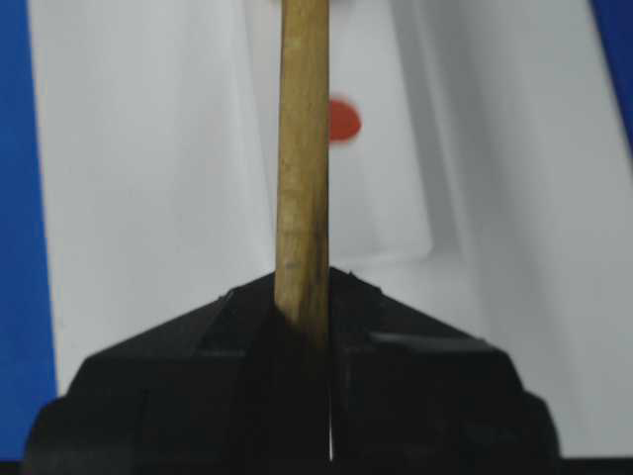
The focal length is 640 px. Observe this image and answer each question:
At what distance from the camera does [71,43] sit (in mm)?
285

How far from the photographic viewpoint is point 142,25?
0.938 ft

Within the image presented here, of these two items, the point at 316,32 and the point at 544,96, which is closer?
the point at 316,32

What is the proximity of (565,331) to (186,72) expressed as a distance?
0.19 m

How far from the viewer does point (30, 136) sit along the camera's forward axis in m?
0.28

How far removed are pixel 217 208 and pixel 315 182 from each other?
0.14 metres

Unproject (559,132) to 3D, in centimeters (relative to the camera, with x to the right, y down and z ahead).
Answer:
(10.3, -4.8, 26.8)

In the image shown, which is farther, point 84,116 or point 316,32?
point 84,116

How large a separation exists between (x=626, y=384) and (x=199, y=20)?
0.23 m

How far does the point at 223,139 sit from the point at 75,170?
0.06m

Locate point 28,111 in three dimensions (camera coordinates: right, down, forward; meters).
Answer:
(-0.123, -0.059, 0.279)

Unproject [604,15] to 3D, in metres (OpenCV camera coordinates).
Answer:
(0.128, -0.101, 0.280)

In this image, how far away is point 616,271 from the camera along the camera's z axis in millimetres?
255

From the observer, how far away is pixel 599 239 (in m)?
0.26

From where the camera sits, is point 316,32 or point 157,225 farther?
point 157,225

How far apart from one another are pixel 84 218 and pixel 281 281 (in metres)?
0.17

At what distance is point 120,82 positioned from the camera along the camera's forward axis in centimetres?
28.0

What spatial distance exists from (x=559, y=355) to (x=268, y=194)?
0.423ft

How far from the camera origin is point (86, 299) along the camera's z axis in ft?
0.85

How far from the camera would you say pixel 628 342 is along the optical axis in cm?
24.8

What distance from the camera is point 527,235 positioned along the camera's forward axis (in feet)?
0.85
